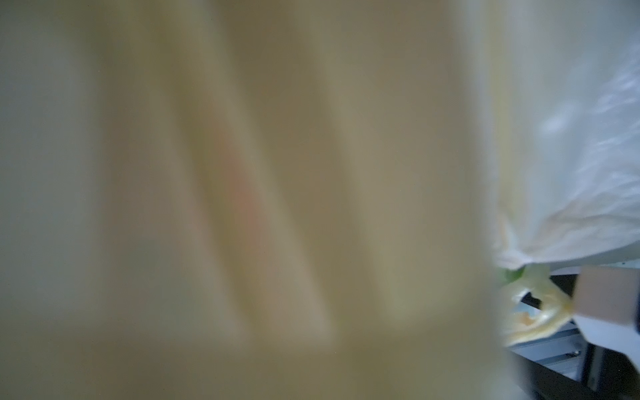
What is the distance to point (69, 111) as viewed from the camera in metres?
0.137

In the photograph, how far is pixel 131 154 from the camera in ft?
0.484

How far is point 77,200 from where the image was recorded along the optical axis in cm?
14.4

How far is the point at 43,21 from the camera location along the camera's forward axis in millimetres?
130

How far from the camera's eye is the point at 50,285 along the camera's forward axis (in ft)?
0.472

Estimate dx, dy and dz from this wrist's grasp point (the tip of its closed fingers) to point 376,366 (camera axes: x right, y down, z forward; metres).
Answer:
(0.060, 0.076, 0.111)

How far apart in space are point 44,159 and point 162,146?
0.214ft

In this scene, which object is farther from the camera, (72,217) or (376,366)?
(376,366)

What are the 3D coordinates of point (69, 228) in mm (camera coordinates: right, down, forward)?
(-156, 6, 144)

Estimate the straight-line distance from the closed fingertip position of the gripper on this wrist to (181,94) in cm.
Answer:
16.4

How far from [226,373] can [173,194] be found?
0.398ft

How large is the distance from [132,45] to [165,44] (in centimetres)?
1.9

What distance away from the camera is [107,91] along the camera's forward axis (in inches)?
5.54

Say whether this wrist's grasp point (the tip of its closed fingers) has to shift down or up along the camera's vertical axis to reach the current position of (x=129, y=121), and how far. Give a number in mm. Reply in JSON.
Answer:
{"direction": "up", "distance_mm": 110}

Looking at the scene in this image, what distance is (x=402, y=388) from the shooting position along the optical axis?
75mm

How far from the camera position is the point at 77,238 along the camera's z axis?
0.146 meters

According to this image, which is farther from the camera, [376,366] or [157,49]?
[376,366]

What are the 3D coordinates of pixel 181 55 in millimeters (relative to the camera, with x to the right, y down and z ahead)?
(-86, -100, 147)

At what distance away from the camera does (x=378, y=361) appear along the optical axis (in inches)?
8.06

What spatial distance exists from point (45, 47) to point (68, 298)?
5.64 inches

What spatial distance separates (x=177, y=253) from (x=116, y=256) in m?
0.037

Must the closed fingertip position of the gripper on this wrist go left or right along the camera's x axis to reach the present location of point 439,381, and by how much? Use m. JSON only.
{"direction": "right", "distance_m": 0.126}

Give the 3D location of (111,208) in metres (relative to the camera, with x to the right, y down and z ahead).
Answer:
(-0.133, -0.006, 0.148)

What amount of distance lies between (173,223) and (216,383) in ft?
0.390

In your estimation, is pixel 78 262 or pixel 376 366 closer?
pixel 78 262
